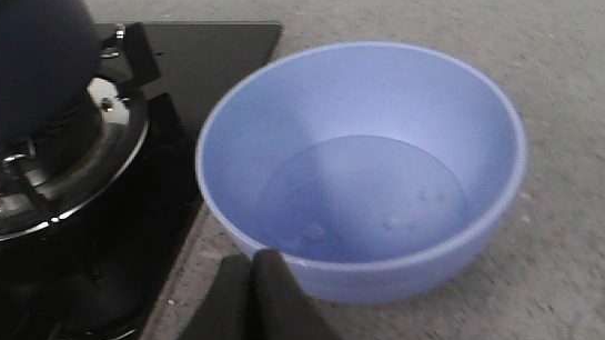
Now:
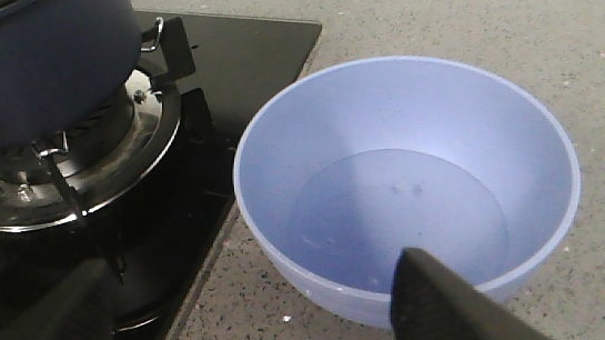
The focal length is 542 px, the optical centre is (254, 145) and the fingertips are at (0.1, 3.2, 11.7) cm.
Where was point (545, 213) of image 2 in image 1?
[495, 180]
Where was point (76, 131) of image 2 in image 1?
[42, 139]
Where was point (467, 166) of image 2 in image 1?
[425, 145]
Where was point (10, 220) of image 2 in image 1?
out of view
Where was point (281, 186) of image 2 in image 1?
[247, 177]
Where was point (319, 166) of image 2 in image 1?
[283, 156]
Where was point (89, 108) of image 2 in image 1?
[51, 114]
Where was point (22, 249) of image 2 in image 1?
out of view
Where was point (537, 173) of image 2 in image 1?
[488, 146]
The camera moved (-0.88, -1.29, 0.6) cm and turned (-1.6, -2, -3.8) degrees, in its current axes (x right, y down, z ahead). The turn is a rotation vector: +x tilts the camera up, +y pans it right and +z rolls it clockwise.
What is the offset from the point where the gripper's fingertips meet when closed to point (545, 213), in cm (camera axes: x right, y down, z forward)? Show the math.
Same point in image 1: (495, 180)
Lens distortion: small
Corrected for the turn = (495, 180) rotated by (1.6, 2, 3.8) degrees = (515, 182)
Disparity in y = 182 - 213 = -31 px
Pixels from centre = 182 - 145 = 37 px
Depth = (focal length · move down - pixels from centre · move ahead) / disparity = (542 · (-1.29) - 37 · 0.6) / (-31) = (-699.18 - 22.2) / (-31) = -721.38 / (-31) = 23.3 cm
Right of the camera = (x - centre x) · depth / focal length = (545 - 254) · 23.3 / 542 = 12.5 cm
Down from the camera = (y - centre y) · depth / focal length = (213 - 145) · 23.3 / 542 = 2.9 cm
Offset = (right, down, depth) - fingertips = (12.5, 2.9, 23.3) - (0.1, 3.2, 11.7) = (12.4, -0.3, 11.6) cm
Between the fingers? no
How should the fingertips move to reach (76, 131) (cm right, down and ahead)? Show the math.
Same point in image 1: (42, 139)
Lens distortion: small
Corrected for the turn = (42, 139) rotated by (1.6, 2, 3.8) degrees = (65, 111)
Disparity in y = 111 - 131 = -20 px
Pixels from centre = 111 - 145 = -34 px
Depth = (focal length · move down - pixels from centre · move ahead) / disparity = (542 · (-1.29) - (-34) · 0.6) / (-20) = (-699.18 - (-20.4)) / (-20) = -678.78 / (-20) = 33.9 cm
Right of the camera = (x - centre x) · depth / focal length = (76 - 254) · 33.9 / 542 = -11.1 cm
Down from the camera = (y - centre y) · depth / focal length = (131 - 145) · 33.9 / 542 = -0.9 cm
Offset = (right, down, depth) - fingertips = (-11.1, -0.9, 33.9) - (0.1, 3.2, 11.7) = (-11.2, -4.1, 22.2) cm
Between the fingers? no
